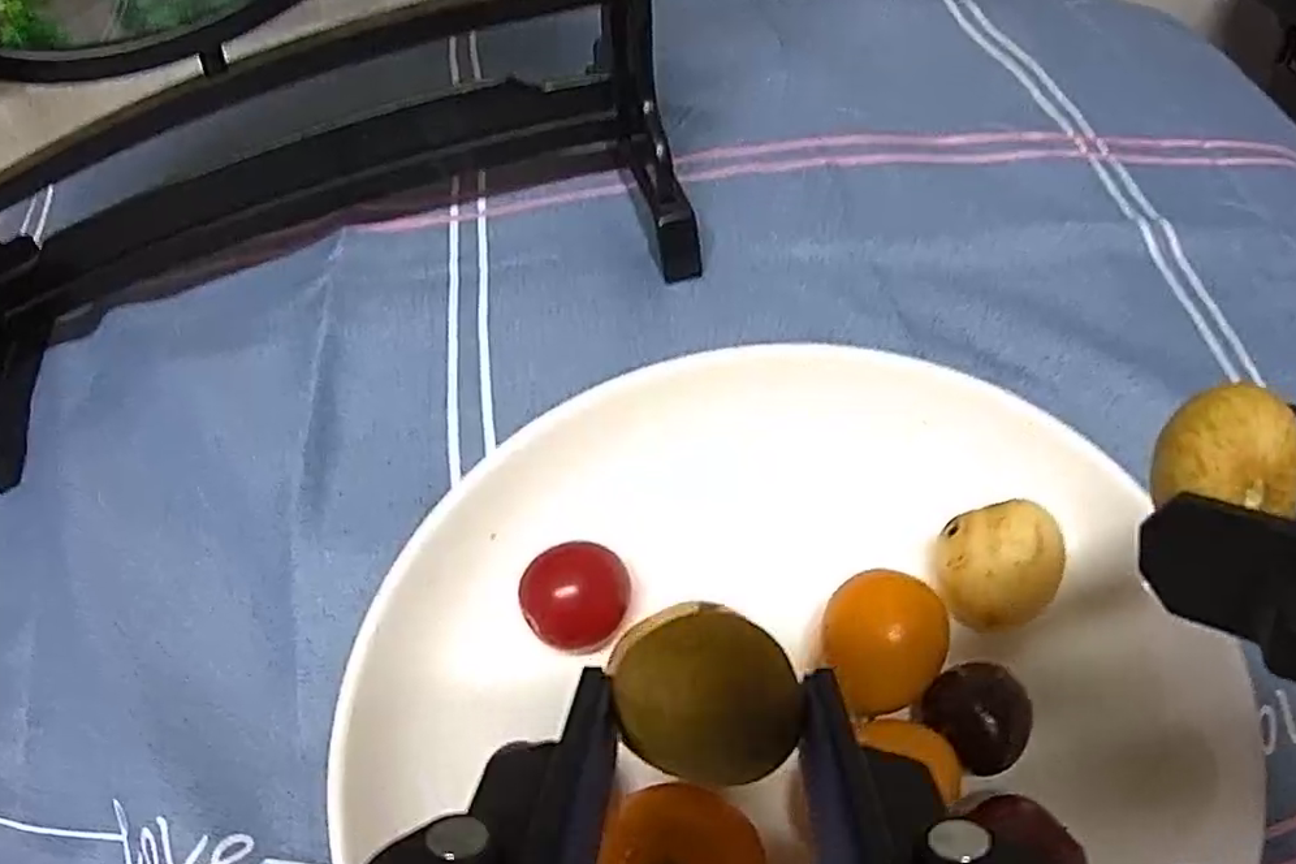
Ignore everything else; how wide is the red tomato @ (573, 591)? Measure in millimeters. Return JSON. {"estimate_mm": 31}
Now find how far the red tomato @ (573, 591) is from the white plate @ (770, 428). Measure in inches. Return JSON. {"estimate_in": 3.3}
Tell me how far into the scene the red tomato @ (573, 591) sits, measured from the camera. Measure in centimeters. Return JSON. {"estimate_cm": 21.1}
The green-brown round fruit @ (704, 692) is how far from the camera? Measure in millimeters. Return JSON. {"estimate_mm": 107}
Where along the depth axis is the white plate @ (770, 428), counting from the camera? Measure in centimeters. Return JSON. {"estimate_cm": 25.0}
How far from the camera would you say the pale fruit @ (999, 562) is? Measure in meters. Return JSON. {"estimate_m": 0.208}
